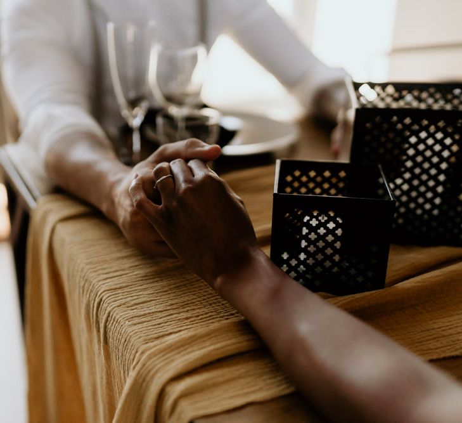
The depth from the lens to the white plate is 115.5 cm.
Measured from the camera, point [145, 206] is 77.8 cm away.
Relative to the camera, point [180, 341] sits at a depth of 70.0 cm.
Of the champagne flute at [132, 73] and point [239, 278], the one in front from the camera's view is point [239, 278].
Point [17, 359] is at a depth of 157.5 cm.
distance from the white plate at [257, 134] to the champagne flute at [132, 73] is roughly 21.0 cm
